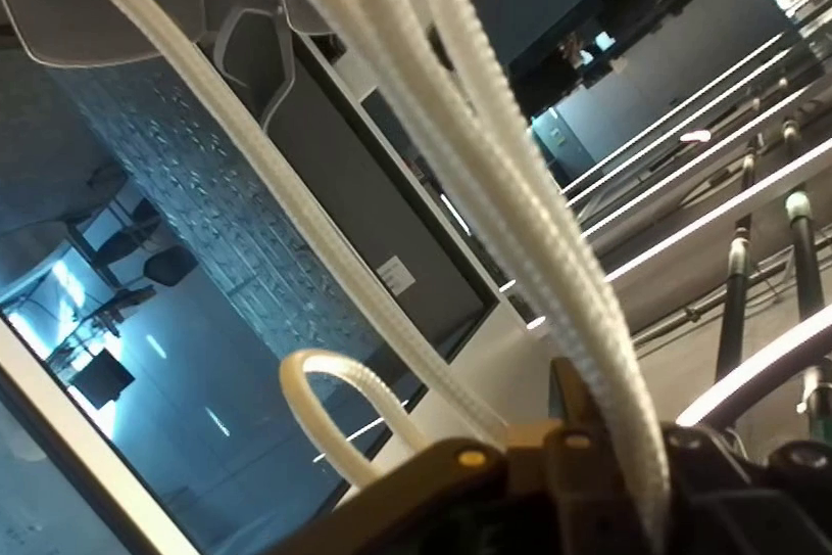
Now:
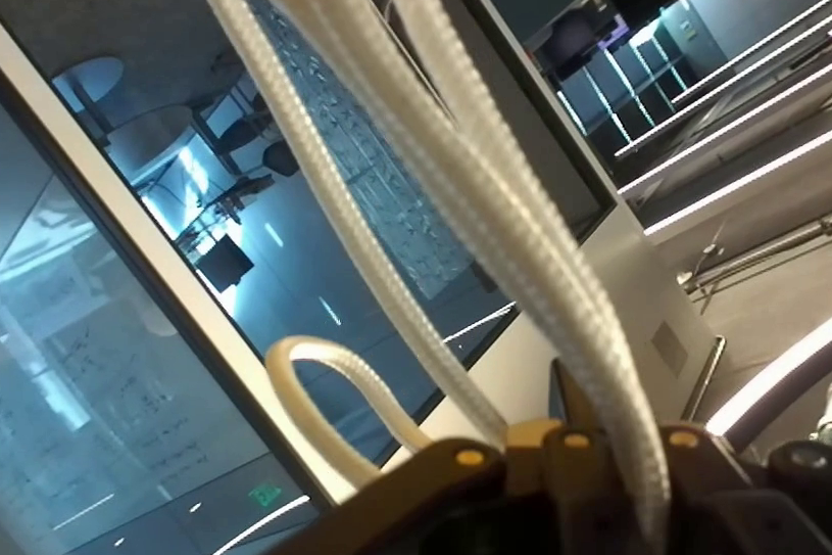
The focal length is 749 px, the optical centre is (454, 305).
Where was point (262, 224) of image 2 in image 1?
[144, 336]
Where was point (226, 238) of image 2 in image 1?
[104, 352]
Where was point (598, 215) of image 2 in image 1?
[482, 312]
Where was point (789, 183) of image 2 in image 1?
[656, 275]
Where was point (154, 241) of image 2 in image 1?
[22, 361]
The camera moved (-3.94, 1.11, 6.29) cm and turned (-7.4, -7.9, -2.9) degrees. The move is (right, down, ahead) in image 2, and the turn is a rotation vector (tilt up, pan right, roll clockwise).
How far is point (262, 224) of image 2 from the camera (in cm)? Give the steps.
Match in image 1: (144, 336)
Lens distortion: small
Without the rotation = (144, 336) rotated by (7.4, 7.9, 2.9) degrees = (259, 227)
Shift in x = 259 - 262 = -3 px, too small to triangulate
Depth ≈ 472.8 cm
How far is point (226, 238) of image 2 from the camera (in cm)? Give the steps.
Match in image 1: (104, 352)
Lens distortion: small
Without the rotation = (104, 352) rotated by (7.4, 7.9, 2.9) degrees = (223, 241)
Shift in x = 223 - 226 = -3 px, too small to triangulate
Depth ≈ 483.9 cm
